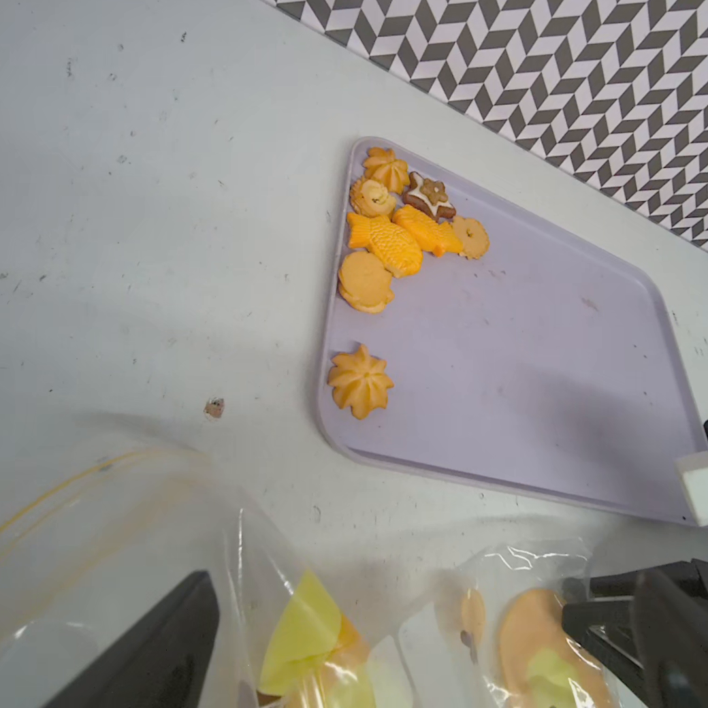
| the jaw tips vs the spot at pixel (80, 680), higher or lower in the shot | higher |
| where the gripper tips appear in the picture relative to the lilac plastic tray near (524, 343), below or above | below |
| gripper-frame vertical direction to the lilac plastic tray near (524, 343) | down |
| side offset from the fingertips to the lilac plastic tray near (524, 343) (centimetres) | right by 11 |
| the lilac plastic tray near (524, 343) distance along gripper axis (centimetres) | 29 |
